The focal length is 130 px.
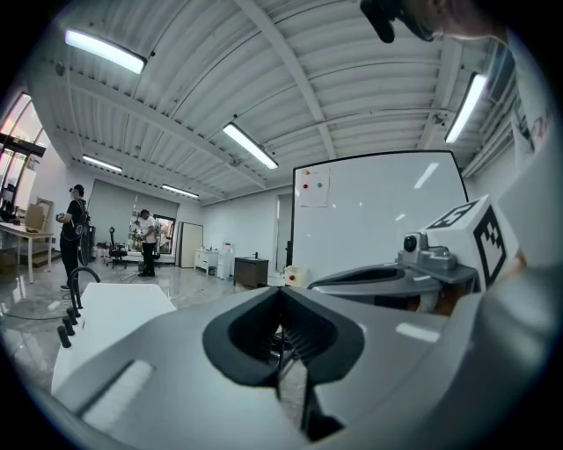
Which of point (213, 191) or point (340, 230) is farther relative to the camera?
point (213, 191)

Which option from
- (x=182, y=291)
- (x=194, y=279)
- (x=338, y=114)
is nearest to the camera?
(x=338, y=114)

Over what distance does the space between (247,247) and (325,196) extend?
3257 mm

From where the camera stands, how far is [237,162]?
7.577 ft

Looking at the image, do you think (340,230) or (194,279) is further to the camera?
(194,279)

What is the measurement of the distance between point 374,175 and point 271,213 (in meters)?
3.007

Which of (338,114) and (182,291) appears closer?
(338,114)

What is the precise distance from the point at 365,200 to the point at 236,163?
2352 mm

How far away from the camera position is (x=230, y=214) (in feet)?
13.750

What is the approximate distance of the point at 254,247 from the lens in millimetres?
3612

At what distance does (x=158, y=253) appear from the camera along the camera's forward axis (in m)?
3.520

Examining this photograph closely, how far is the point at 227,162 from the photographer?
7.695ft

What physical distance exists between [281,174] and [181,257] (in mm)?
4452

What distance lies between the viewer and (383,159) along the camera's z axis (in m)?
0.630

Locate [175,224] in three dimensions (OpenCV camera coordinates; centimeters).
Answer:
(-398.6, -6.0, 434.3)

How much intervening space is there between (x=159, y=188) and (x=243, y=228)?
11.679 ft

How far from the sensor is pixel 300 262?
2.658 feet

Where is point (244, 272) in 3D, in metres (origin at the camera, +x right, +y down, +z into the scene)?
(-0.864, 1.133, 3.064)

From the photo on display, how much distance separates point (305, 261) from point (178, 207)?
5689 mm

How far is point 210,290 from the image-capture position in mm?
2611

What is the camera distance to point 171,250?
425.0 centimetres

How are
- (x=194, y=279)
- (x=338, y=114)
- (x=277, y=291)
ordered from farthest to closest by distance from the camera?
1. (x=194, y=279)
2. (x=338, y=114)
3. (x=277, y=291)

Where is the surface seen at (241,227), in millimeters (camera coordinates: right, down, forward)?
(-1157, 33, 3924)
